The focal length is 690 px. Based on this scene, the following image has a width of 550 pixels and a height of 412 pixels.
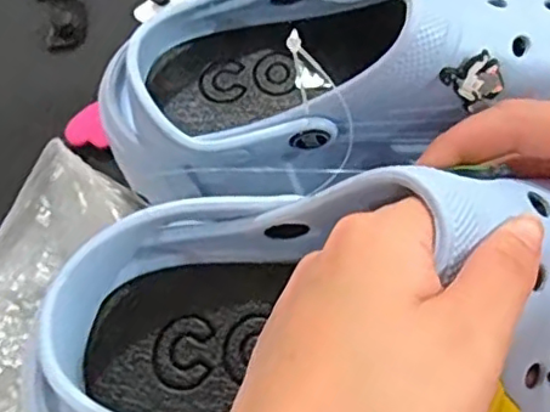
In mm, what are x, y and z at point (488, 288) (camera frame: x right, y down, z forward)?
(55, 21, 173)

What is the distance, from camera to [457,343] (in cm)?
15.9

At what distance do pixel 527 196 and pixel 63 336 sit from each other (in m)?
0.15

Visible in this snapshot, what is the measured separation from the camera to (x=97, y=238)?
0.24 metres

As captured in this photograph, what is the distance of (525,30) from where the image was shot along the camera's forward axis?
0.818 feet

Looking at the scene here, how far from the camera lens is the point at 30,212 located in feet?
1.17

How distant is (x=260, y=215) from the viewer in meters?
0.24

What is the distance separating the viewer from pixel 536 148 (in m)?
0.22

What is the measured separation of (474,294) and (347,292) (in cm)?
3.2

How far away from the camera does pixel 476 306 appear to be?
0.544 feet

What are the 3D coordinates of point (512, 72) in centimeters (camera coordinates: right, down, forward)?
(8.9, -5.0, 24.4)

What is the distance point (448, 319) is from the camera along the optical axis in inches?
6.36

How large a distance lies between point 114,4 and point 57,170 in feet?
0.39

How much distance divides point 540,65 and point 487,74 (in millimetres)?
24

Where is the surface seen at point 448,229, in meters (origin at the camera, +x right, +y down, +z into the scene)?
(0.050, 0.006, 0.192)

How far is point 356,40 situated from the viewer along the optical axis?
32.3cm
